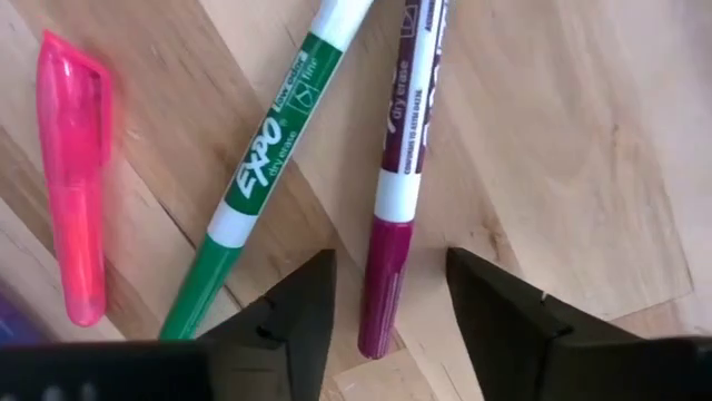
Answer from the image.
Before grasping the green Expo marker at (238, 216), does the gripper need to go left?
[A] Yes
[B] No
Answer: A
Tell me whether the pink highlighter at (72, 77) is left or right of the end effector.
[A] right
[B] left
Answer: B
